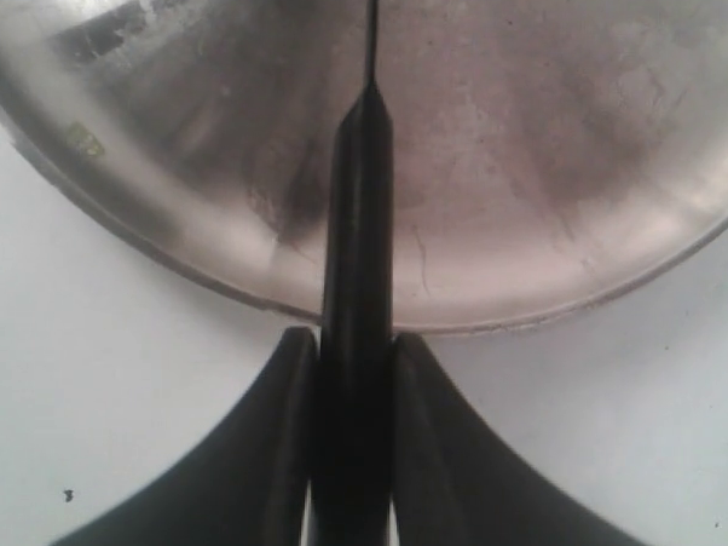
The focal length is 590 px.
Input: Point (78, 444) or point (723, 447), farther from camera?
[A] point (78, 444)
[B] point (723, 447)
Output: [B] point (723, 447)
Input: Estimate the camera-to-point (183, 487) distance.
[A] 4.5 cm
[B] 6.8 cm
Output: [B] 6.8 cm
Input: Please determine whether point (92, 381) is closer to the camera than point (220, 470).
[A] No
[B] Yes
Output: [A] No
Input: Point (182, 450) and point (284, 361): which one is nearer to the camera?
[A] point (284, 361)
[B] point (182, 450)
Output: [A] point (284, 361)
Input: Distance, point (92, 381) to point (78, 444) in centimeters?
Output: 1.7 cm.
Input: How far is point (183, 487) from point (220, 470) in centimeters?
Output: 0.5 cm.
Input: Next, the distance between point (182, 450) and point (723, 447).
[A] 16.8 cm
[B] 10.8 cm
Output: [A] 16.8 cm
